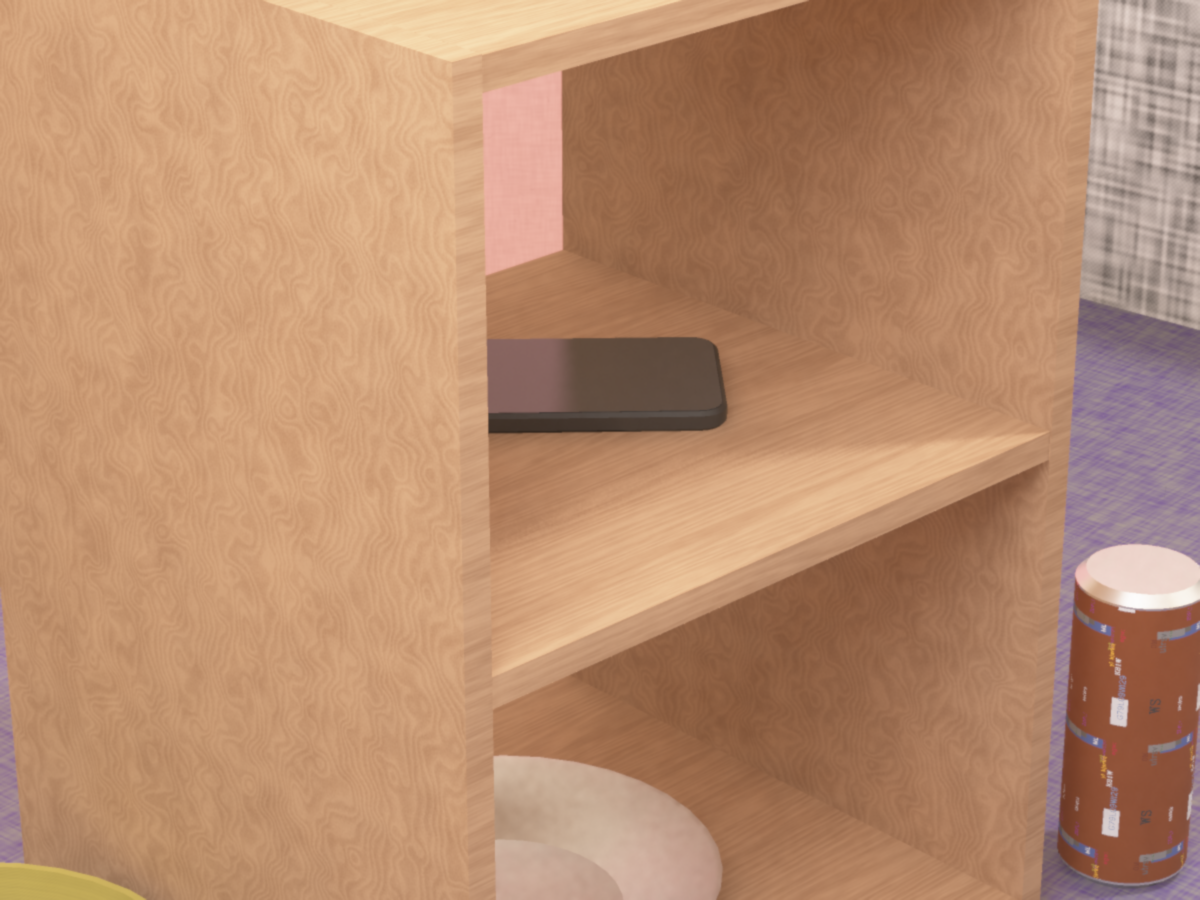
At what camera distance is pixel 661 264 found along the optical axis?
131.3cm

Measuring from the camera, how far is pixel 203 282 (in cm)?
104.0

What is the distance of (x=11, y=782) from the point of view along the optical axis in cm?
137.4

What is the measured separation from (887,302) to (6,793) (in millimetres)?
442

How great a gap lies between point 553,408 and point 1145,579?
252mm

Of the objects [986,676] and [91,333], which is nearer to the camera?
[91,333]

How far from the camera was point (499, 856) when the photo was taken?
1288 mm

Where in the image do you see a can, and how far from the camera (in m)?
(1131,716), 1.258 m

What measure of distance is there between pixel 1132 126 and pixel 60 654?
86.8 centimetres

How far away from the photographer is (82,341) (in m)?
1.105

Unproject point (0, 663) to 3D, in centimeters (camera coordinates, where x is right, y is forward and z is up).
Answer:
(-27.8, 147.3, -9.9)

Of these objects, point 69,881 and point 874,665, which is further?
point 874,665

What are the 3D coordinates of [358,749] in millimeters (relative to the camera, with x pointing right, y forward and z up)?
(-80, 1052, -99)

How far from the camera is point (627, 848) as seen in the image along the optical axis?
128.4 centimetres

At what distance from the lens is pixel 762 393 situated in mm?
1214

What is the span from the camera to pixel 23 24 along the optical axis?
107.5 cm

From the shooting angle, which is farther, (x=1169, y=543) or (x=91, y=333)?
(x=1169, y=543)

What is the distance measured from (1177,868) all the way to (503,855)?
0.902ft
